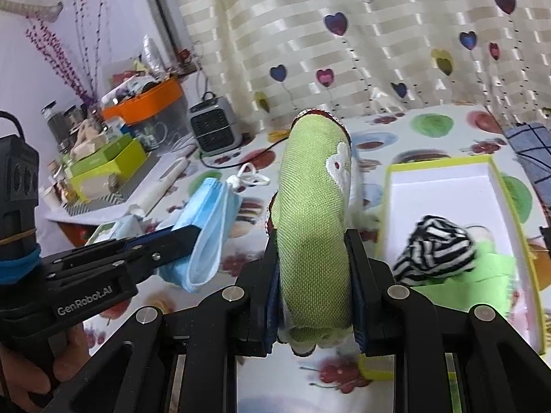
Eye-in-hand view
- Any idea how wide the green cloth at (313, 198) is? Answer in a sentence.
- A gripper closing on the green cloth at (313, 198) needs an opening of about 2.6 cm.
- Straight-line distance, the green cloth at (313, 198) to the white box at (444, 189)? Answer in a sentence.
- The estimated distance from the white box at (444, 189) to the green cloth at (313, 198) is 31.1 cm.
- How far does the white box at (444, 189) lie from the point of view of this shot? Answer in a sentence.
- The camera depth at the white box at (444, 189) is 36.2 cm.
